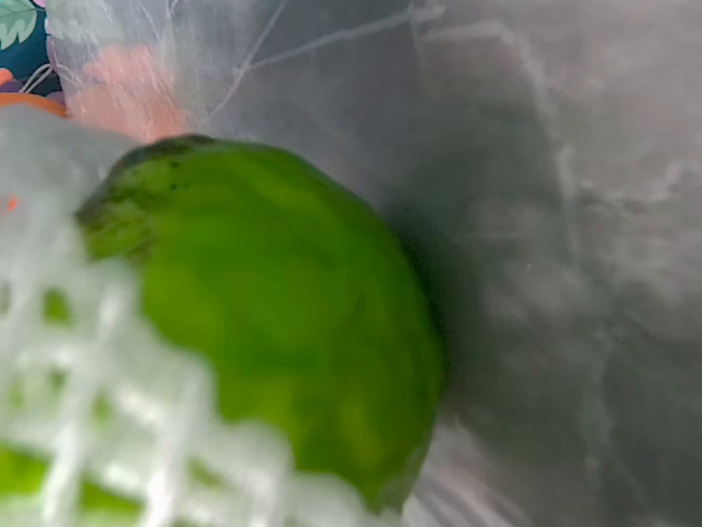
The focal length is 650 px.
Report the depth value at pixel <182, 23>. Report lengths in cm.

21.7 centimetres

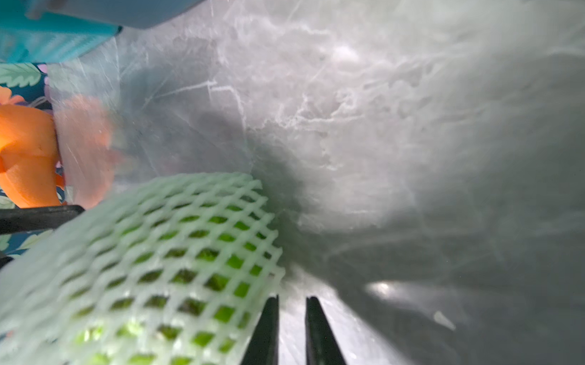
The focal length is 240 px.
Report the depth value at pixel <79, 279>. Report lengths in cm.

7.9 centimetres

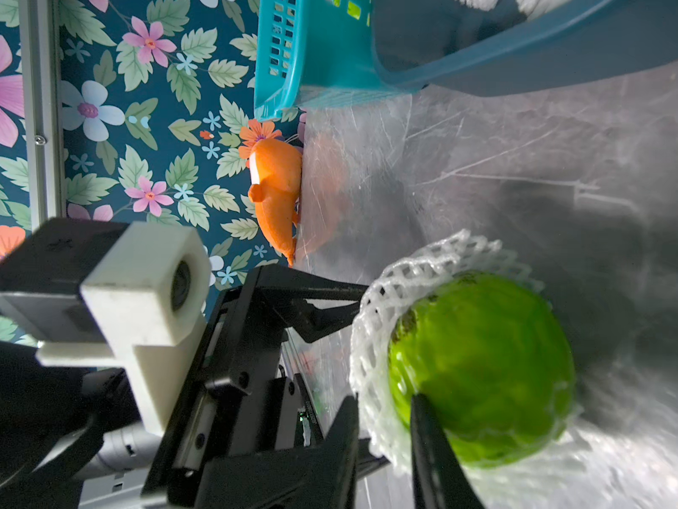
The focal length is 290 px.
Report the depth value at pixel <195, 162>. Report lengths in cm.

60.9 centimetres

